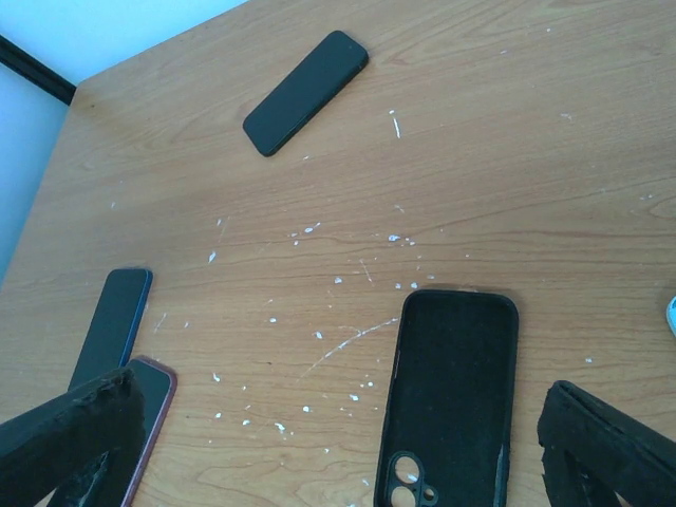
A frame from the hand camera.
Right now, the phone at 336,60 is 396 mm from the gripper tips.
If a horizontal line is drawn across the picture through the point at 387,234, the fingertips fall below it.
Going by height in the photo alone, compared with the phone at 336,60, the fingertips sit lower.
